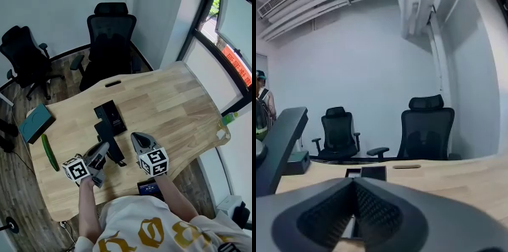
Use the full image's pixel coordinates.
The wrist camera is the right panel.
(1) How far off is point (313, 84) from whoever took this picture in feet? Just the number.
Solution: 6.3
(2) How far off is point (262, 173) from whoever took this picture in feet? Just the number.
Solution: 0.3
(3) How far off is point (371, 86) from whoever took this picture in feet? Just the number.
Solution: 6.1
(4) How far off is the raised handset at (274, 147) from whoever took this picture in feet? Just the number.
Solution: 0.4
